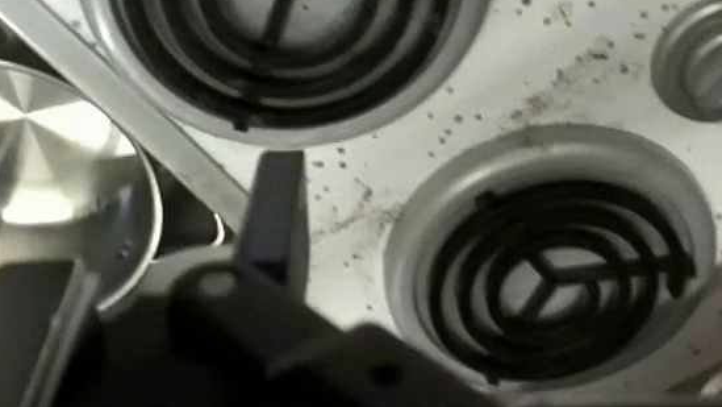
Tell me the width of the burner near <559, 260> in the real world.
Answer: Around 10.7 centimetres, I'd say.
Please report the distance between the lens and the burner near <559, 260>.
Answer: Roughly 38.4 centimetres.
